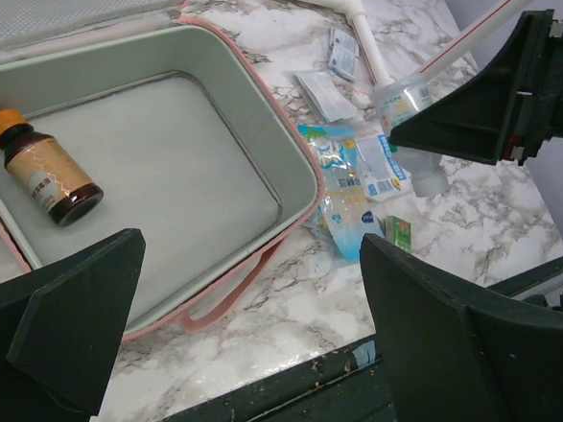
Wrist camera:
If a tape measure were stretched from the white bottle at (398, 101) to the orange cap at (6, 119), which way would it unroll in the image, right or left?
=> Left
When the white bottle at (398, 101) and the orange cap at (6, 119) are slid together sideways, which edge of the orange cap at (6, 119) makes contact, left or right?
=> Right
